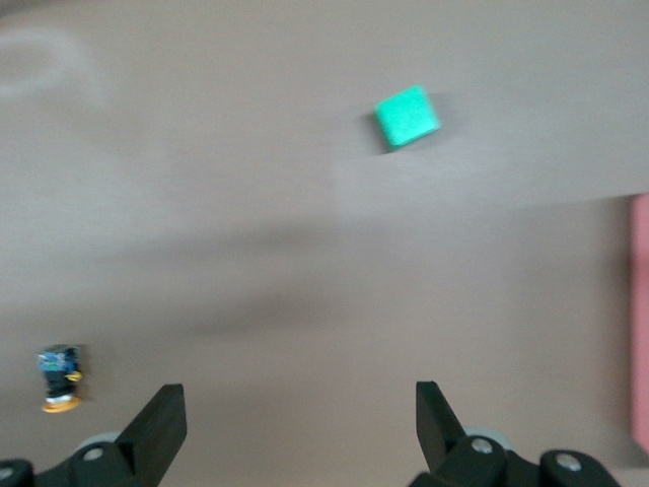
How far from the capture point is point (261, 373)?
50.5 cm

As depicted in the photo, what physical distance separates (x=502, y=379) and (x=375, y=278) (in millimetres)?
203

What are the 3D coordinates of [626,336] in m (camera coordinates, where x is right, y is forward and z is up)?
(0.359, 0.467, -0.109)

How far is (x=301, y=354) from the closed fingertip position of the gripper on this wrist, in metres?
0.34

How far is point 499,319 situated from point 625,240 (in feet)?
0.55

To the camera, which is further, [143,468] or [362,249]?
[362,249]

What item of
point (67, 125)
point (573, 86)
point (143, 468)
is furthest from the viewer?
point (67, 125)

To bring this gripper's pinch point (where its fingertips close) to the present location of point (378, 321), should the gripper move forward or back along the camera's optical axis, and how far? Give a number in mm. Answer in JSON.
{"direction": "forward", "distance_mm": 323}

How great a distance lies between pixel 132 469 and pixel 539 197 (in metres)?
0.47

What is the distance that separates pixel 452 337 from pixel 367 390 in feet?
0.41

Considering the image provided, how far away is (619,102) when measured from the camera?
1.426ft

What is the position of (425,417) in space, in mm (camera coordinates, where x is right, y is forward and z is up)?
(34, 134, -59)

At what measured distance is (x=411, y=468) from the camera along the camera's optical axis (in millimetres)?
506

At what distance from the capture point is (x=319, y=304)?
489 millimetres

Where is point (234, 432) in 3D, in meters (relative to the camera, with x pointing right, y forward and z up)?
(-0.122, 0.518, -0.249)

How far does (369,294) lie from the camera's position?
0.48 m

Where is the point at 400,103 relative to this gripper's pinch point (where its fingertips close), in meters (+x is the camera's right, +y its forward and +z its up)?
(0.087, 0.246, 0.208)

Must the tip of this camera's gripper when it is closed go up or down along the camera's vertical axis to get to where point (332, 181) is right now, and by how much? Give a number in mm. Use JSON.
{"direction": "up", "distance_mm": 136}

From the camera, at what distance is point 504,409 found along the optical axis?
0.49 metres

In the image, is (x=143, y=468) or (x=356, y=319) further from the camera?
(x=356, y=319)

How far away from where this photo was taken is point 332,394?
0.50 meters

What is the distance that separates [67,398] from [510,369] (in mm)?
564

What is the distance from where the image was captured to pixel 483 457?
0.322 feet

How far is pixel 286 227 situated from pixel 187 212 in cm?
12.6

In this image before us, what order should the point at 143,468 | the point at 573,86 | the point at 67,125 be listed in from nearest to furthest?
the point at 143,468 < the point at 573,86 < the point at 67,125

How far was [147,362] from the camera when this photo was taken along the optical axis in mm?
514

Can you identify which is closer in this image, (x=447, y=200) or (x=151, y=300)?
(x=447, y=200)
